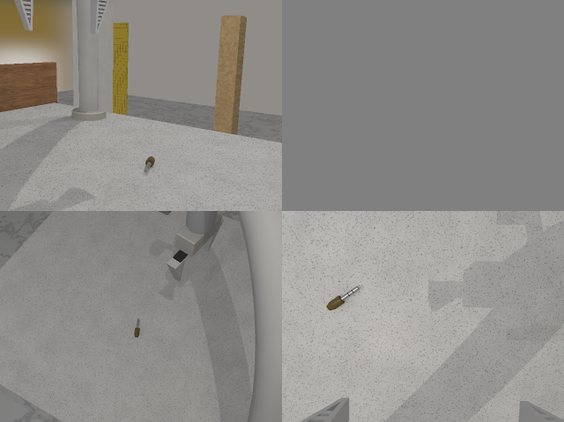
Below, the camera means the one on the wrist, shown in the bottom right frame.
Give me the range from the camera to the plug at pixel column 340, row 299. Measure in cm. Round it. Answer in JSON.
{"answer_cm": 31}

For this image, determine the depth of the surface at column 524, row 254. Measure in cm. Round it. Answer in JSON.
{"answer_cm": 32}

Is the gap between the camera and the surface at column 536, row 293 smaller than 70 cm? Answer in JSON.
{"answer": true}

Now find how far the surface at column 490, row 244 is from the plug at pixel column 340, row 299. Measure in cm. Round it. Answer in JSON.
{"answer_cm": 23}

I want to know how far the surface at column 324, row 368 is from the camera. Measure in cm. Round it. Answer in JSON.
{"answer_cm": 33}

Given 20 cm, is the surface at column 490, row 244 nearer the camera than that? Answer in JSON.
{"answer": false}

